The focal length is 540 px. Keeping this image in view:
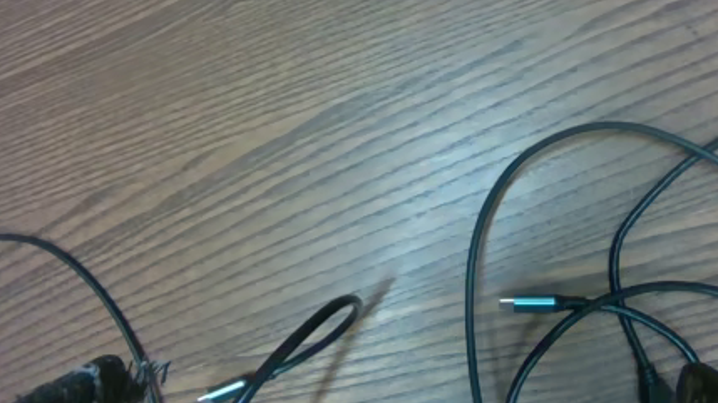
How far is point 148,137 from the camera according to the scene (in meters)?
0.343

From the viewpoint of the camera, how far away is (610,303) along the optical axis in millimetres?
263

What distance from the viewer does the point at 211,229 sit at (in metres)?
0.328

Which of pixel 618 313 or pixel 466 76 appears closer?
pixel 618 313

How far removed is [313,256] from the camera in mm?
310

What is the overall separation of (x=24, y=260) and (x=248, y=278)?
5.94 inches

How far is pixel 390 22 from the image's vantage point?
0.308 metres

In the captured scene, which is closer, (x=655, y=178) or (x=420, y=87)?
(x=655, y=178)

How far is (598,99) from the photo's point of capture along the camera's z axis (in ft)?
0.903

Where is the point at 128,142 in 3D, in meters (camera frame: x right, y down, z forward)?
(-0.140, -0.036, 0.347)

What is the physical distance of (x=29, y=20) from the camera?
1.224 feet

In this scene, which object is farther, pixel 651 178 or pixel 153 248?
pixel 153 248

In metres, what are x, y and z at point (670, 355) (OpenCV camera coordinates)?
(0.156, 0.077, 0.258)

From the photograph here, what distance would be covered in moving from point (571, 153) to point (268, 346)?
198mm

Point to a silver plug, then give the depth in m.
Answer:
(526, 301), 0.270 m

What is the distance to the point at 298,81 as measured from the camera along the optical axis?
0.320 metres

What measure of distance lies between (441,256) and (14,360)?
0.891 ft

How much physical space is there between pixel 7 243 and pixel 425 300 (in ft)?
0.879
